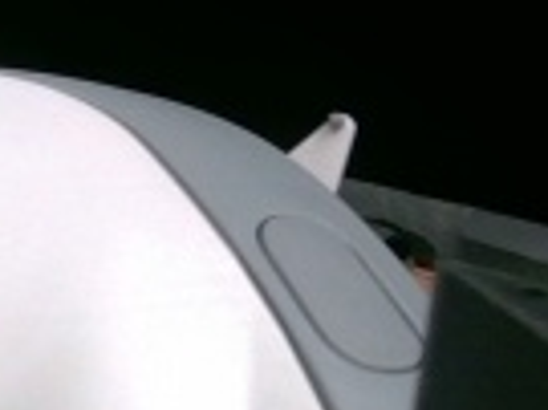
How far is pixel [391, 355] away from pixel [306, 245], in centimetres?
2.8 centimetres
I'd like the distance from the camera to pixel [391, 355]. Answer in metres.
0.157 metres
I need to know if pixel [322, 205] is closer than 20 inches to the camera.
yes
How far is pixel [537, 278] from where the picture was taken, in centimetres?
169.3 centimetres
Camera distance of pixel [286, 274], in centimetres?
16.7 centimetres
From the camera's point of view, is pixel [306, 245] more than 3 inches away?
yes
